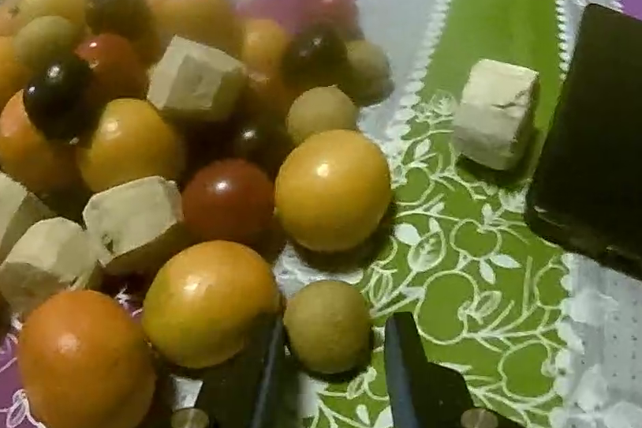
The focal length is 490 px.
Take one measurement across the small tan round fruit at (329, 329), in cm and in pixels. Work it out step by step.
Actual span ≈ 2.6 cm
Opposite edges: (317, 281), (342, 379)
Span in pixels = sqrt((342 - 317)^2 + (379 - 281)^2) = 101 px
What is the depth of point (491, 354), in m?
0.119
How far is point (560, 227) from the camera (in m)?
0.138
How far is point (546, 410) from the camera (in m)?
0.106
